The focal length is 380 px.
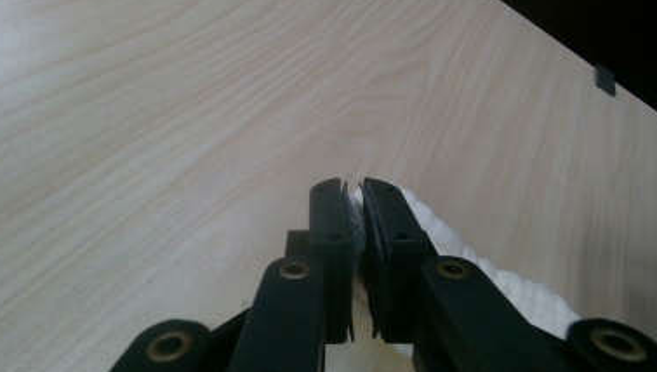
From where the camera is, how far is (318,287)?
65mm

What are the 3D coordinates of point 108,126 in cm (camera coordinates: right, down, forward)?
(-9.6, -2.6, 16.0)

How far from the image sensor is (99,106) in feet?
0.537

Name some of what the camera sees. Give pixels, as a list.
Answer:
- white cloth (468, 254)

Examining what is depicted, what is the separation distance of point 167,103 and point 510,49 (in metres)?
0.312

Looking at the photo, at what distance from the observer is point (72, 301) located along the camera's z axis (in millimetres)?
123

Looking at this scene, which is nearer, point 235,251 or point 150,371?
point 150,371

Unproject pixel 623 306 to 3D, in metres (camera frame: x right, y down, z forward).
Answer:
(0.171, 0.070, 0.224)

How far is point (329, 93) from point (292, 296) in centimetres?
17.8

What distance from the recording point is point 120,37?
0.617ft

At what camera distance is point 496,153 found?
25.6 centimetres

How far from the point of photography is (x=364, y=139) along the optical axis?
0.215 m

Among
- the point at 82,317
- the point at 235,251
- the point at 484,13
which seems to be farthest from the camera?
the point at 484,13

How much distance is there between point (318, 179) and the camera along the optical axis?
189mm

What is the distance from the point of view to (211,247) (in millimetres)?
150

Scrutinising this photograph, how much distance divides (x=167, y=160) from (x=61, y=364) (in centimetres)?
8.4

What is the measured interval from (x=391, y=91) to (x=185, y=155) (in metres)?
0.142

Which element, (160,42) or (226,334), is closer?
(226,334)
